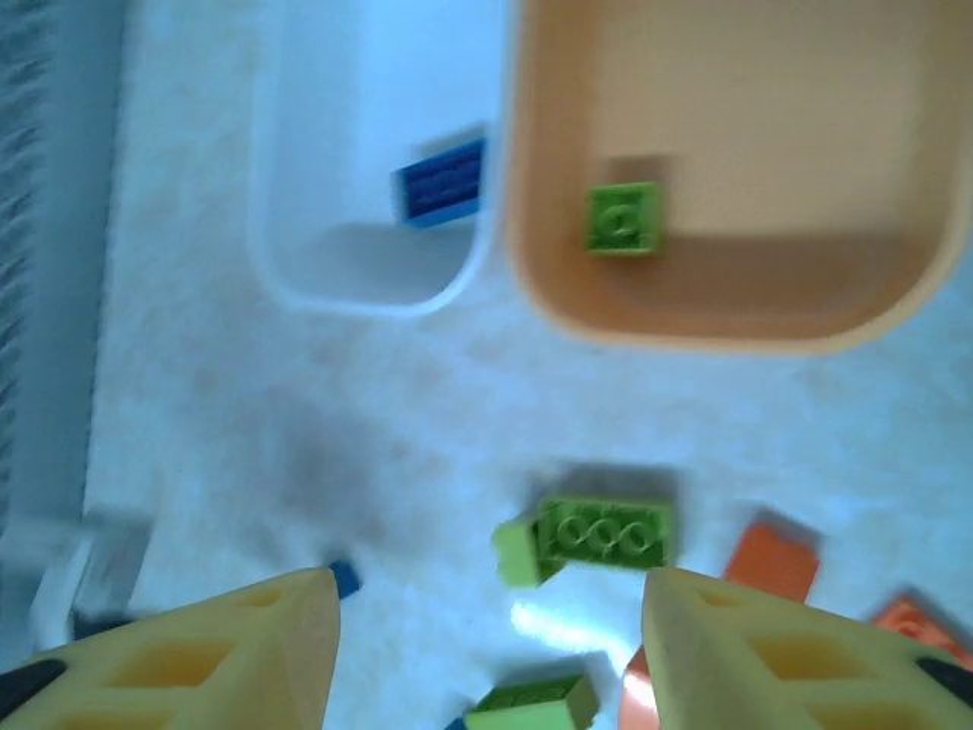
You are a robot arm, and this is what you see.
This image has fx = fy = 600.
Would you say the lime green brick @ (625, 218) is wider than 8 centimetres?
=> No.
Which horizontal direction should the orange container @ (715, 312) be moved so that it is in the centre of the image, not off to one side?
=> Left.
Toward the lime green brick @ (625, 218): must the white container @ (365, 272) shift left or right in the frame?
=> Right.
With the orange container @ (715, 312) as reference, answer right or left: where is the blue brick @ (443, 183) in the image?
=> Left.
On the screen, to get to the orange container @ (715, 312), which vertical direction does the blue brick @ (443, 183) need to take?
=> Down.
